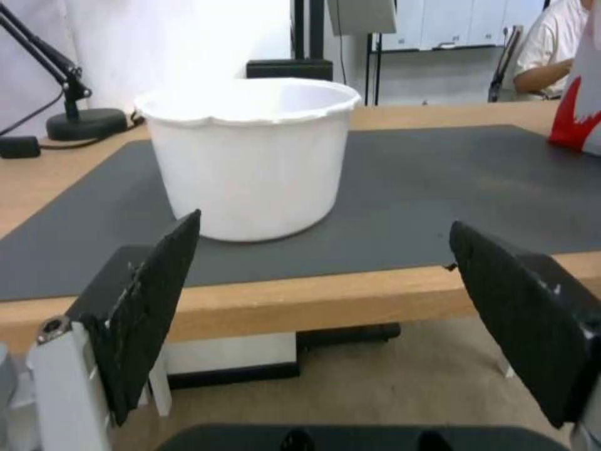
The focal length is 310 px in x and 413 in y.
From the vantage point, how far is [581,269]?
273 mm

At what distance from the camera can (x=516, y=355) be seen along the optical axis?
0.088 m

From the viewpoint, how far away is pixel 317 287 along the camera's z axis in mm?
262

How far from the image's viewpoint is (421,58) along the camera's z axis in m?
2.959

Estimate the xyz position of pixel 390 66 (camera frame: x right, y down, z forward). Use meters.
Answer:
(0.880, -1.162, 2.955)

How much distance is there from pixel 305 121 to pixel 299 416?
960 millimetres

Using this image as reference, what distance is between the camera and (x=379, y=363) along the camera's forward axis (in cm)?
119.8

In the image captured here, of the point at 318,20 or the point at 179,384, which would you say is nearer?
the point at 318,20

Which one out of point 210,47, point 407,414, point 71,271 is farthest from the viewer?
point 407,414

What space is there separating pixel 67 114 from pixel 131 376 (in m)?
0.748

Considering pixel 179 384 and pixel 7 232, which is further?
pixel 179 384

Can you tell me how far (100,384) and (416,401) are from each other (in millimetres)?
1191

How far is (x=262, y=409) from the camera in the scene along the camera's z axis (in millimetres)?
1065

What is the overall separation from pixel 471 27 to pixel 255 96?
3124 mm

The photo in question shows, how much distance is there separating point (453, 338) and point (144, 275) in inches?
56.40

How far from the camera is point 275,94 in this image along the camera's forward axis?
0.430 metres

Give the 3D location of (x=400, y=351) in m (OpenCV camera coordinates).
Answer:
(0.408, 0.386, 1.239)

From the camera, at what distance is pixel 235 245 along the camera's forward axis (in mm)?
304

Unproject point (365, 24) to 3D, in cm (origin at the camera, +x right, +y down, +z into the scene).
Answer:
(39.7, -91.8, 184.1)

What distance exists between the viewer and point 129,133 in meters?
0.650

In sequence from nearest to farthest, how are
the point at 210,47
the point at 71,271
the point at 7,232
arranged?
the point at 71,271, the point at 7,232, the point at 210,47

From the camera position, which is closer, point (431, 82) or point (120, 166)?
point (120, 166)

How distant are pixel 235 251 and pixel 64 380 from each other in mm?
234
